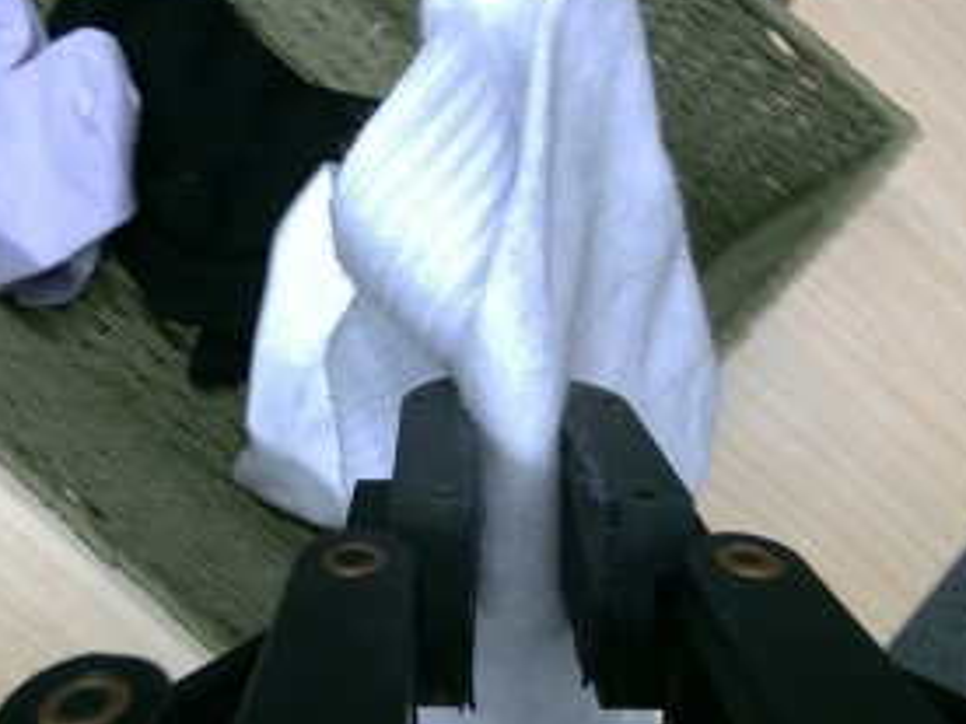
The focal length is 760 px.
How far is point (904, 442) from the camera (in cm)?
34.9
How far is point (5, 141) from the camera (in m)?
0.303
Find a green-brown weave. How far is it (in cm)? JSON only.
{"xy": [61, 386], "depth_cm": 29.6}
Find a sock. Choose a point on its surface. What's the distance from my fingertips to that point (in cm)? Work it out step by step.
Where the fingertips would meet: at (502, 453), depth ≈ 11.2 cm
Sock: at (19, 141), depth ≈ 30.4 cm
Ahead = object depth − fingertip depth = 30.4 − 11.2 = 19.2 cm
Right of the fingertips ≈ -17.9 cm
Down from the fingertips ≈ -11.1 cm
Straight-line distance = √(ahead² + right² + down²) = √(19.2² + (-17.9)² + (-11.1)²) = 28.5 cm
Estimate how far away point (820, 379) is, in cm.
34.8
